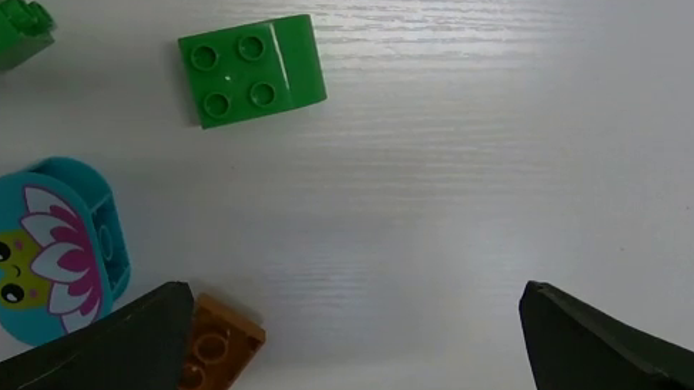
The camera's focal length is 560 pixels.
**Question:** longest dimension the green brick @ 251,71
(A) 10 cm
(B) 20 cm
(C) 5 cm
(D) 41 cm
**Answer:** C

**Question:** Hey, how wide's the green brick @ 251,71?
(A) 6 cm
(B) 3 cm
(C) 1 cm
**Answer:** B

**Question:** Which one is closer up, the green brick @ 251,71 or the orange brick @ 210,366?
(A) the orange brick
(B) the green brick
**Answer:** B

